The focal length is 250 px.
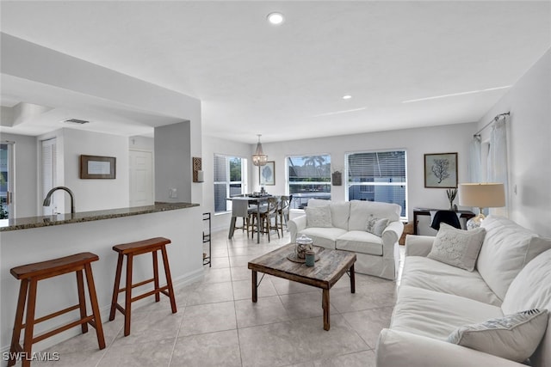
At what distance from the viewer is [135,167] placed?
512 centimetres

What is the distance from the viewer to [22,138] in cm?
446

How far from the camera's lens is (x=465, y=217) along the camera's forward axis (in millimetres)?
4391

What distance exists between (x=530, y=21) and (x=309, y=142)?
4.94 meters

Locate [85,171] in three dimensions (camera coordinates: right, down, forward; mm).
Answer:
(-3113, -198, 4078)

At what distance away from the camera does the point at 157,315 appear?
95.7 inches

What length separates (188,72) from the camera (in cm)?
247

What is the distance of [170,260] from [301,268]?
1606mm

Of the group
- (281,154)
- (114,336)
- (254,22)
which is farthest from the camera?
(281,154)

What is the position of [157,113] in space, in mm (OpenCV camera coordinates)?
(-1334, -802, 2824)

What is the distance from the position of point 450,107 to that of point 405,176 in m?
1.99

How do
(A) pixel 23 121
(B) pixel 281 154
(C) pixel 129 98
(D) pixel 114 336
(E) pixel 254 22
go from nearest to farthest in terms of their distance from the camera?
(E) pixel 254 22
(D) pixel 114 336
(C) pixel 129 98
(A) pixel 23 121
(B) pixel 281 154

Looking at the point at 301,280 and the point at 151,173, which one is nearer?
the point at 301,280

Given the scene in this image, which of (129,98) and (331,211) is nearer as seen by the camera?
(129,98)

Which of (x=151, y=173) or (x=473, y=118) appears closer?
(x=473, y=118)

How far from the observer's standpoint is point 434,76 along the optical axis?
262cm

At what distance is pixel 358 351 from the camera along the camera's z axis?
1892 millimetres

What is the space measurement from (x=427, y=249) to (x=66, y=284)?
3.45 meters

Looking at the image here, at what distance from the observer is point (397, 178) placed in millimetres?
5609

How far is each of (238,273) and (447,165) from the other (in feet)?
14.9

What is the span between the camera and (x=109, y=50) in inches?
79.8

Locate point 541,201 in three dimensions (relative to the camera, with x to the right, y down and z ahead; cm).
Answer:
(246, 17, 231)

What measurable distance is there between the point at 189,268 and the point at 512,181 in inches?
160
